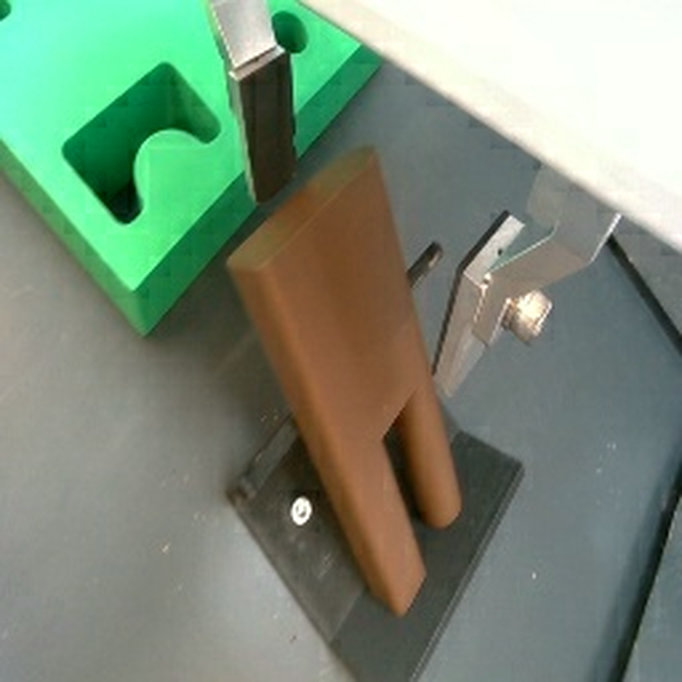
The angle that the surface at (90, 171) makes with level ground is 87 degrees.
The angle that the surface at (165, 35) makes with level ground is 0 degrees.
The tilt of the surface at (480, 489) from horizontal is 51 degrees.
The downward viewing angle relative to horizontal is 64 degrees.
